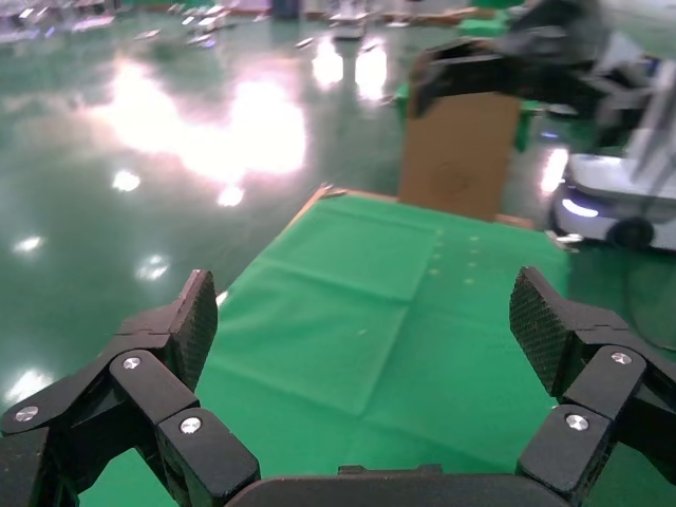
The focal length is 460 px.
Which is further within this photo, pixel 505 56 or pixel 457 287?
pixel 457 287

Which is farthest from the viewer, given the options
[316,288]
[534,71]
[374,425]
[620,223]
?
[620,223]

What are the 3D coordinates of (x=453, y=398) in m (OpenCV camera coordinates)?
(0.171, 0.215, 0.678)

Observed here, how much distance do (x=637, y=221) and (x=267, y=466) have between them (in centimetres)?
231.1

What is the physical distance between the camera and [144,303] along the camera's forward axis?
2.024 meters

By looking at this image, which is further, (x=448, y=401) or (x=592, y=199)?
(x=592, y=199)

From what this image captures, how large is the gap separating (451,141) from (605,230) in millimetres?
1095

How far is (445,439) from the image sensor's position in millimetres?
619

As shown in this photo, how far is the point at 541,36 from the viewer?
33.0cm

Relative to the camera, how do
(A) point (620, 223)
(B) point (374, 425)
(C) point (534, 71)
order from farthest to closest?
(A) point (620, 223) > (B) point (374, 425) > (C) point (534, 71)

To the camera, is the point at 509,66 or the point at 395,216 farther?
the point at 395,216

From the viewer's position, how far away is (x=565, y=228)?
2446 millimetres

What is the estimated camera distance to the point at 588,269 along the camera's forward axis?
223.6cm

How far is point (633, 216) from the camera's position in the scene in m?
2.251

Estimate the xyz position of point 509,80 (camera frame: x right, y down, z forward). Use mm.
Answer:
(124, -125, 334)

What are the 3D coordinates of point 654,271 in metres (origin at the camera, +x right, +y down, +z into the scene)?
(1.532, 0.090, 2.223)

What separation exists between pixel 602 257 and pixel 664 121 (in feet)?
2.227

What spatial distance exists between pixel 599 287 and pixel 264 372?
1.939 metres

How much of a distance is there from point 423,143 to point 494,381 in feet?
4.357

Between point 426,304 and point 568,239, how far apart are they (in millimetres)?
1919

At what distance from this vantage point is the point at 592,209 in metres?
2.333

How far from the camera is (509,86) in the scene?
33.8cm

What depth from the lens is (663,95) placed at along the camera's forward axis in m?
2.024
